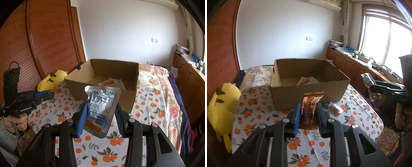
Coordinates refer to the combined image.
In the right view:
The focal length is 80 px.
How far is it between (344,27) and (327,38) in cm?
63.3

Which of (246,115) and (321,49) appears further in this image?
(321,49)

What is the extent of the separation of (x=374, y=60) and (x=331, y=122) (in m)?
1.849

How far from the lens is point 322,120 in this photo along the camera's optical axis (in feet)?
0.257

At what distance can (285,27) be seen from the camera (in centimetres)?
141.0

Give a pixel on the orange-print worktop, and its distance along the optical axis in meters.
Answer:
(258, 113), 0.246 meters

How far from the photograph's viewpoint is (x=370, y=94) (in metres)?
0.141

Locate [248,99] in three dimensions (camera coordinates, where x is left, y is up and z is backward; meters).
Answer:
(0.286, -0.067, -0.284)

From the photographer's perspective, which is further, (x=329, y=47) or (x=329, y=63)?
(x=329, y=47)

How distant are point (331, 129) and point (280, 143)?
50mm

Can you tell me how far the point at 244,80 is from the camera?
0.688m

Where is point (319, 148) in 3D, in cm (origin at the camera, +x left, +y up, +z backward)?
(-3.2, -19.2, -18.2)

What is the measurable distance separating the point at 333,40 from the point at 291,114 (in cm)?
228.9

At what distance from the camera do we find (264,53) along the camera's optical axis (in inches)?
63.43

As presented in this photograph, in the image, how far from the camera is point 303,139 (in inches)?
7.91

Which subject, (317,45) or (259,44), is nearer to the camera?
(259,44)

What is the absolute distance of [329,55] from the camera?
207.8 centimetres

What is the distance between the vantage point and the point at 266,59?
173.2 cm
